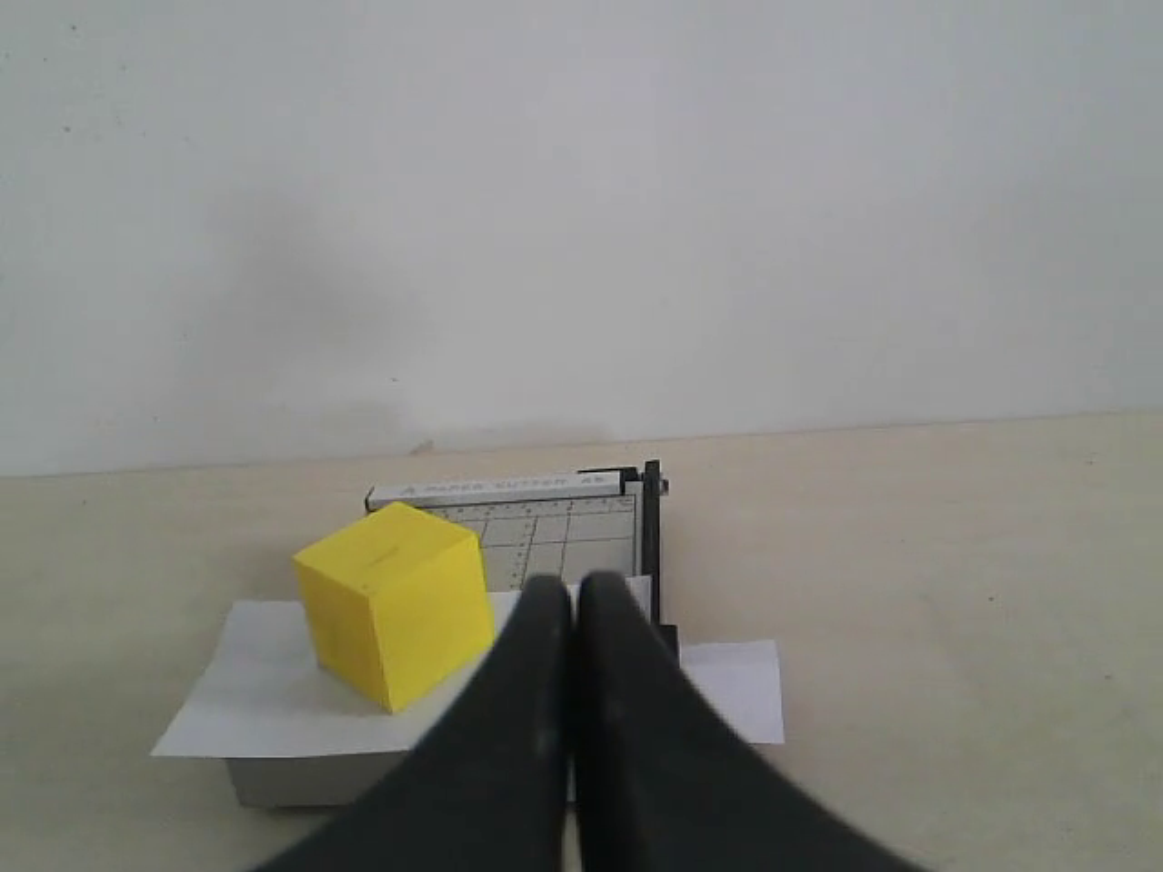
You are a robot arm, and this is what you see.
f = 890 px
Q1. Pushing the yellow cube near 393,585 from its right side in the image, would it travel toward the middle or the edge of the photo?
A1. The edge

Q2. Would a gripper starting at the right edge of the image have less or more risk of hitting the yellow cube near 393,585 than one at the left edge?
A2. Less

